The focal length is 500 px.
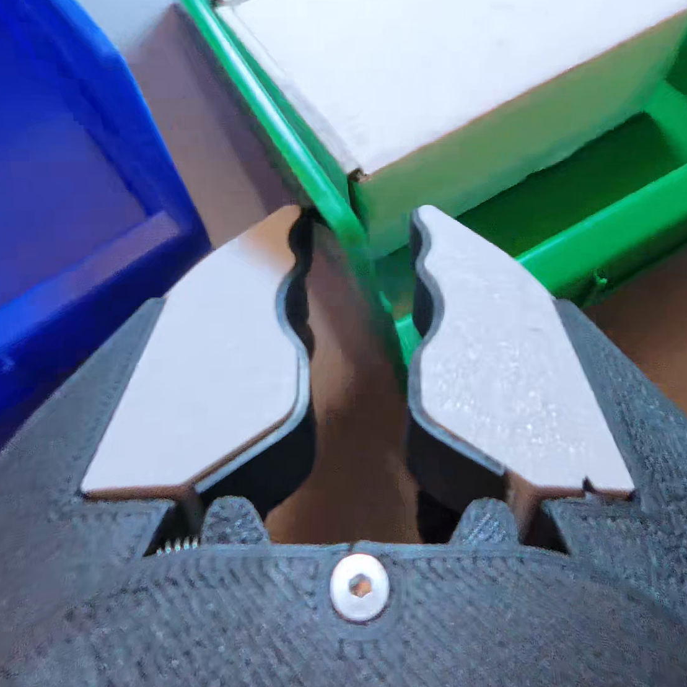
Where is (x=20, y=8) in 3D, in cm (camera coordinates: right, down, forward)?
(-12.6, -13.2, 17.7)

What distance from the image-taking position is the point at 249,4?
0.584 ft

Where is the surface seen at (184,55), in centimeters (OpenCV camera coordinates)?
(-8.8, -16.1, 25.2)

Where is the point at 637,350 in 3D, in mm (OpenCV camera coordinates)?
(105, 0, 177)

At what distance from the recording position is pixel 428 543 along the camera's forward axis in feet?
0.539

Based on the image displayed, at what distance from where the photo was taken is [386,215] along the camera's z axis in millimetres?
167

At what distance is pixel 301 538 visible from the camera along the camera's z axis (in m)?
0.168

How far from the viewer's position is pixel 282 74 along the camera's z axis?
16.3 centimetres

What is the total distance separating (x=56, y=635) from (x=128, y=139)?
0.141 m

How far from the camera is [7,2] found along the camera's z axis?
199 millimetres

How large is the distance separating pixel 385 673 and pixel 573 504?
0.099ft

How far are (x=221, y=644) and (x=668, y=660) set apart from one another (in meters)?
0.041

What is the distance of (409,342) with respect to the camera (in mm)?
138

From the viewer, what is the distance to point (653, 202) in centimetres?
13.3

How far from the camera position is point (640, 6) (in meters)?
0.158
